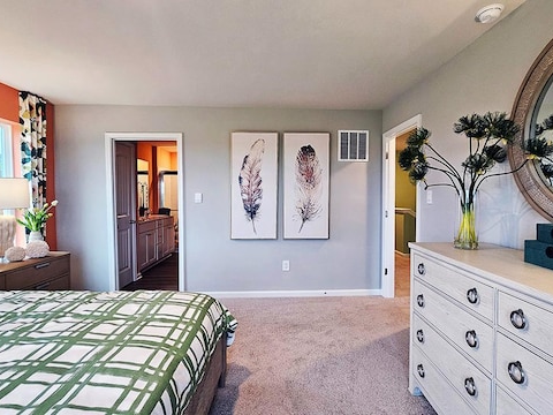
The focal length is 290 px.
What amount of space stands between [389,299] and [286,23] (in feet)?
10.1

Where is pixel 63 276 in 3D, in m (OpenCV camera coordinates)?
(-1.98, 0.64, 2.76)

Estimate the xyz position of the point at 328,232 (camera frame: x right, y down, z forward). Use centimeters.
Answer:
(65, 30, 357)

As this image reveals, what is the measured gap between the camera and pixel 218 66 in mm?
2370

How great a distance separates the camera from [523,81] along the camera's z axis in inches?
59.2

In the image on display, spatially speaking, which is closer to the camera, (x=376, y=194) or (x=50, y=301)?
(x=50, y=301)

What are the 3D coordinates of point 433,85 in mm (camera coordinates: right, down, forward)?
(1310, -1008, 2401)

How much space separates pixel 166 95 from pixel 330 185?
6.80ft

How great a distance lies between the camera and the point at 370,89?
285cm

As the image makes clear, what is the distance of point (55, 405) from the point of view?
820mm

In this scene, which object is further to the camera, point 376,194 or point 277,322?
point 376,194

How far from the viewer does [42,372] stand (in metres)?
0.97

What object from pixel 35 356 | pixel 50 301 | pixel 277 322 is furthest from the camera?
pixel 277 322

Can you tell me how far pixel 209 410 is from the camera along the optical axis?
5.22 ft

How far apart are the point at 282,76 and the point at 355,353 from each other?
7.80ft

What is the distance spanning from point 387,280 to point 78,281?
3.70 metres

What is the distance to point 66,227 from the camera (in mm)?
3492

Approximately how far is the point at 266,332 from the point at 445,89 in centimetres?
250

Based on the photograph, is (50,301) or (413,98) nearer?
(50,301)

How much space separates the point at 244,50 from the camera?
2.10 metres

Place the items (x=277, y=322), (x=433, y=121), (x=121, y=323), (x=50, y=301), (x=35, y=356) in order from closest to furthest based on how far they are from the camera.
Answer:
(x=35, y=356) → (x=121, y=323) → (x=50, y=301) → (x=433, y=121) → (x=277, y=322)

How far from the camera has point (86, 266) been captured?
3.51 meters

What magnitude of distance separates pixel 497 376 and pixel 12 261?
329 centimetres
